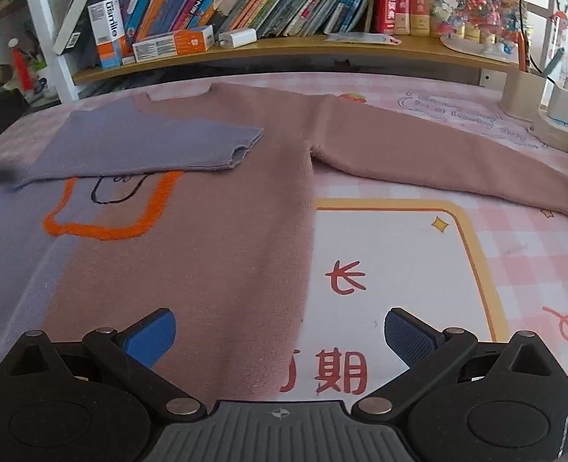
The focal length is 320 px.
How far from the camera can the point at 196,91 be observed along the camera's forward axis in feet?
1.47

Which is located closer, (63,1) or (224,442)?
(224,442)

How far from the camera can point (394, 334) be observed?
0.12m

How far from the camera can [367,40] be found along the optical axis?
1.477 feet

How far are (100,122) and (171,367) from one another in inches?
14.43

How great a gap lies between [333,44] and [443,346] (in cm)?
50.9

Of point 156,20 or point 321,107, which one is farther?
point 156,20

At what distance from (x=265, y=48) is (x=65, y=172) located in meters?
0.36

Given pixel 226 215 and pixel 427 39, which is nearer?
pixel 226 215

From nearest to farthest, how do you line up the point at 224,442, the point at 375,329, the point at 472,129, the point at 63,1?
the point at 224,442
the point at 375,329
the point at 472,129
the point at 63,1

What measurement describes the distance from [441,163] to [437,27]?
0.35 m

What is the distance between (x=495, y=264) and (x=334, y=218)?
12.7cm

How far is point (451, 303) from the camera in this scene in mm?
183

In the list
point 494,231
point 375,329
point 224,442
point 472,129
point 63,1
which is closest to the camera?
point 224,442

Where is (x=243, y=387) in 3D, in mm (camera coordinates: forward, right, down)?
(150, -20, 78)

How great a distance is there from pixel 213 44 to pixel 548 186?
554mm

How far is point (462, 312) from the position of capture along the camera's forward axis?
177 mm

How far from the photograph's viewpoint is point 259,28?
502 mm

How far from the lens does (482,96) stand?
1.315ft

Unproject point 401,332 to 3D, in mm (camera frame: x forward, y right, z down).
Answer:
(109, 43, 37)

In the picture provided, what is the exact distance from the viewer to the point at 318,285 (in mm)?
201

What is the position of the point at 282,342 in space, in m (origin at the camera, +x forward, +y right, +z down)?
(0.165, -0.001, 0.058)

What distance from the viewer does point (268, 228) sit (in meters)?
0.23
